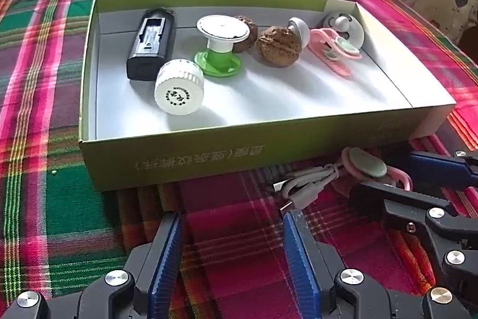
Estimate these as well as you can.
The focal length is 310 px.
(1) Which sits closer to the frame's left border: the pink clip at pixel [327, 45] or the white cap at pixel [181, 80]?
Solution: the white cap
(2) Is a left pan the correct fix for the pink clip being off-centre?
Solution: no
(3) Nudging the green-edged box at pixel [120, 114] so it sits further from the image's vertical centre line means moving it which way, right or left?
Solution: left
(4) Does the white cap at pixel [181, 80] fail to be nearer the lens than the pink clip?
Solution: no
(5) If the camera turned toward the green-edged box at pixel [120, 114] and badly overshot, from which edge of the view would the green-edged box at pixel [120, 114] leave, right or left?
Solution: right
(6) Suppose a depth-based mist overlay is applied to the picture. Which of the pink clip or the white cap at pixel [181, 80] would be hidden more by the mist?
Solution: the pink clip
